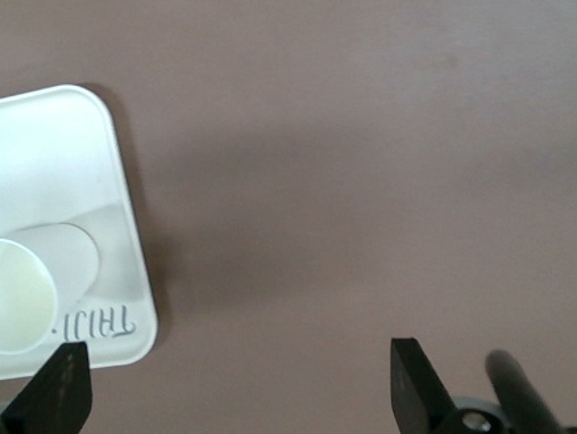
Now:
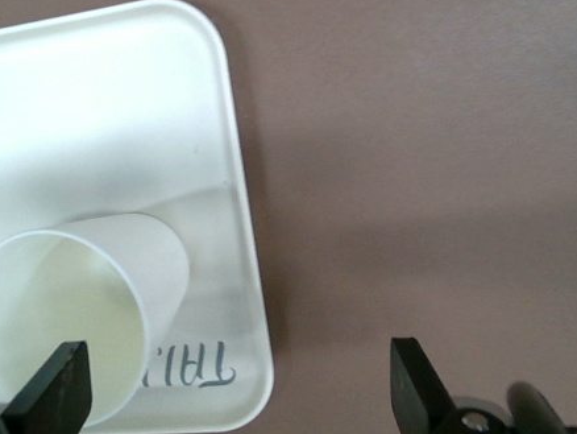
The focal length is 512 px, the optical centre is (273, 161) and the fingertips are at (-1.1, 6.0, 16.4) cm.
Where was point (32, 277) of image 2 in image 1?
out of view
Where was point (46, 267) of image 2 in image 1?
[0, 261]
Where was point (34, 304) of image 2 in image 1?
out of view
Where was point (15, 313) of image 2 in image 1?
out of view
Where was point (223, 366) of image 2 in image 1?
[126, 321]
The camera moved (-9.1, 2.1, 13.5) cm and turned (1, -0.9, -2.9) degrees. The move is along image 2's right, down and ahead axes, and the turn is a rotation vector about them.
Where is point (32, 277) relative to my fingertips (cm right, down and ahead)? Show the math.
In image 1: out of view, so can't triangulate
Estimated depth ≈ 24.1 cm
Right of the camera ≈ -11.5 cm
Down from the camera ≈ 5.5 cm
From the fingertips = (right, down, depth) − fingertips = (-11.5, 5.5, 24.1) − (-1.1, 6.0, 16.4) = (-10.4, -0.5, 7.7) cm
Is that point where the fingertips would close? no
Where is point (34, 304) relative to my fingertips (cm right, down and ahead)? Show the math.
In image 1: out of view, so can't triangulate
Estimated depth ≈ 24.1 cm
Right of the camera = (x − centre x) × depth ÷ focal length = (34 − 273) × 24.1 ÷ 512 = -11.2 cm
Down from the camera = (y − centre y) × depth ÷ focal length = (304 − 161) × 24.1 ÷ 512 = 6.7 cm
From the fingertips = (right, down, depth) − fingertips = (-11.2, 6.7, 24.1) − (-1.1, 6.0, 16.4) = (-10.1, 0.7, 7.7) cm
Is that point where the fingertips would close? no
